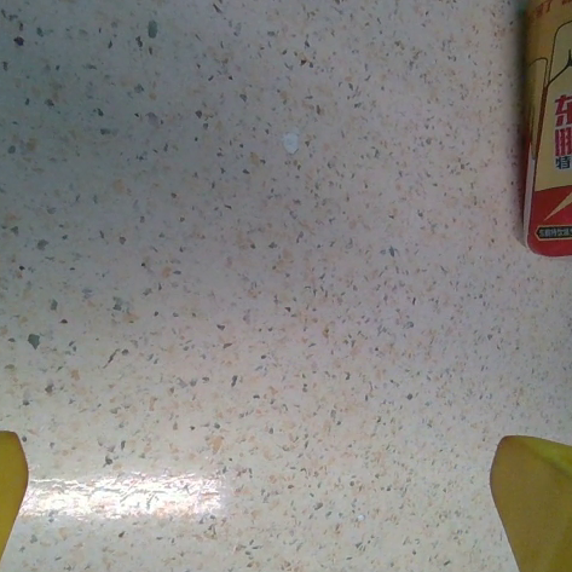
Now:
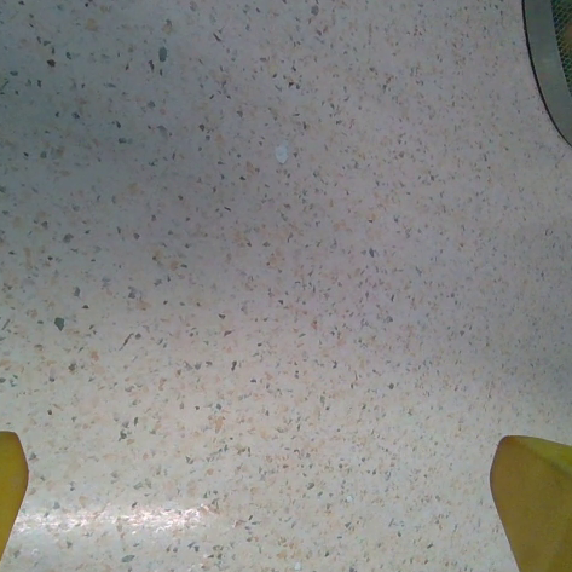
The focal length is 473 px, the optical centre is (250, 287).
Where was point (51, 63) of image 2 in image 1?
[19, 41]
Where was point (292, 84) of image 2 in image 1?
[304, 61]
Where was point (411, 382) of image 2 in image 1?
[432, 392]
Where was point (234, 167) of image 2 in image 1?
[235, 159]
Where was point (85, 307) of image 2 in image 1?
[63, 322]
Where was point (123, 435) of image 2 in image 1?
[109, 461]
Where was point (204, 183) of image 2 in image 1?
[202, 178]
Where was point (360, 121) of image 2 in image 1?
[383, 103]
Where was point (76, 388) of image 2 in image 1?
[54, 412]
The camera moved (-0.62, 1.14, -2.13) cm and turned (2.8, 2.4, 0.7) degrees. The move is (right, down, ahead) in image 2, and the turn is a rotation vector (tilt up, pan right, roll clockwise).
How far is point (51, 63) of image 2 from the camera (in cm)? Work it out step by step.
Match in image 1: (19, 41)
Lens distortion: small
With the camera's turn undone = (19, 41) rotated by (-2.8, -2.4, -0.7) degrees = (-3, 68)
Disparity in x = -3 - 51 = -54 px
Pixels from centre = -3 - 250 = -253 px
Depth = (focal length · move right - pixels from centre · move ahead) / disparity = (473 · (-0.62) - (-253) · (-2.13)) / (-54) = (-293.26 - 538.89) / (-54) = -832.15 / (-54) = 15.4 cm
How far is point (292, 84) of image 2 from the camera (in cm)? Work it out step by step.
Match in image 1: (304, 61)
Lens distortion: small
With the camera's turn undone = (304, 61) rotated by (-2.8, -2.4, -0.7) degrees = (281, 89)
Disparity in x = 281 - 292 = -11 px
Pixels from centre = 281 - 250 = 31 px
Depth = (focal length · move right - pixels from centre · move ahead) / disparity = (473 · (-0.62) - 31 · (-2.13)) / (-11) = (-293.26 - (-66.03)) / (-11) = -227.23 / (-11) = 20.7 cm
